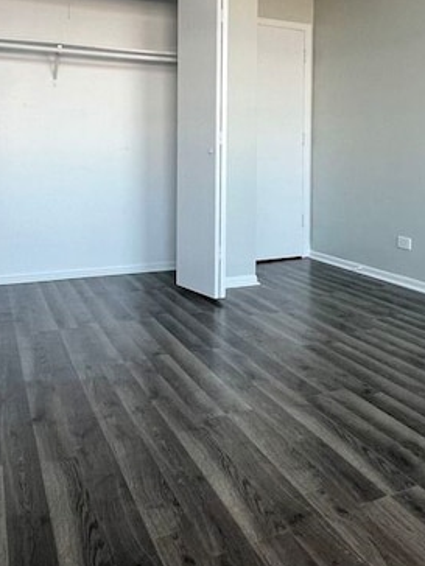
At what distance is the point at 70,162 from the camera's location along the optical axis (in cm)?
456

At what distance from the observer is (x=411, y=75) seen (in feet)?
13.5

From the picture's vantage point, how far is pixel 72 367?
2.87 metres

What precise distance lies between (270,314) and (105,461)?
1.92m

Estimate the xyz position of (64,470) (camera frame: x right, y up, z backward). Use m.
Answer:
(-0.50, -0.60, -2.00)

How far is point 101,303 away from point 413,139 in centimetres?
278

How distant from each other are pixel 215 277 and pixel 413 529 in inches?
98.7

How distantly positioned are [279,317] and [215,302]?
0.58 metres

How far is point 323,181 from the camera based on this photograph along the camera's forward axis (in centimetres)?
535

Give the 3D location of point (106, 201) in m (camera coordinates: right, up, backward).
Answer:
(-0.94, 0.77, -4.76)

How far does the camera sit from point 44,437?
2.21 metres

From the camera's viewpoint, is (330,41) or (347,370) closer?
(347,370)

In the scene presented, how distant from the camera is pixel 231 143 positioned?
13.9 ft

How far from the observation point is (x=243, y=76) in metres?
4.16

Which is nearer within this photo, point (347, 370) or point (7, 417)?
point (7, 417)

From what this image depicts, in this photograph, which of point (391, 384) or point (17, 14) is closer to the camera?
point (391, 384)

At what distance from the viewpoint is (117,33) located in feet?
14.4

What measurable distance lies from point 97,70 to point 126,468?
139 inches

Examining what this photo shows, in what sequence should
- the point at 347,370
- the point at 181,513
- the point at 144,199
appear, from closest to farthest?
the point at 181,513 < the point at 347,370 < the point at 144,199

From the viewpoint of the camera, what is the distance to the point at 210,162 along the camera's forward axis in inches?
153

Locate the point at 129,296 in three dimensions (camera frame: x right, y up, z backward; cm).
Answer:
(-63, -5, -422)

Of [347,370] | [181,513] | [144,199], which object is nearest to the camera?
[181,513]

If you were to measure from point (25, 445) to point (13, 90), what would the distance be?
3.14m
